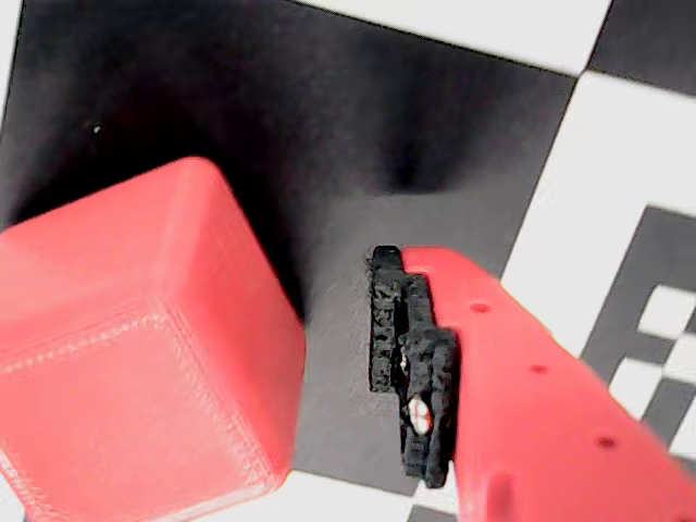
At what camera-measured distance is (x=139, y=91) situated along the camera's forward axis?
100 mm

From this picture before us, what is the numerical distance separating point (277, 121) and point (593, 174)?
0.046 metres

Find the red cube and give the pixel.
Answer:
(131, 359)

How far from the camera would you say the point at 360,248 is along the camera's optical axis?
0.110m

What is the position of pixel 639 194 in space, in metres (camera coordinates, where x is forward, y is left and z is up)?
(0.104, -0.040, 0.009)

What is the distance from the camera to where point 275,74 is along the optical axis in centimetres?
9.9

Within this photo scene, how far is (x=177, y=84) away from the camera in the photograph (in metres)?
0.099

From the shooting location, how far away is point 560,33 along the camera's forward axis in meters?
0.094

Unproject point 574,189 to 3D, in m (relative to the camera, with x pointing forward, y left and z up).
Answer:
(0.104, -0.030, 0.010)

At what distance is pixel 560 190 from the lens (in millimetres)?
105

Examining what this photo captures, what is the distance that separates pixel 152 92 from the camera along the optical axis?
0.328ft

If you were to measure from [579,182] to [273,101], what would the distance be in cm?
4.6

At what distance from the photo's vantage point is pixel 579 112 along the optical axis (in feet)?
0.326
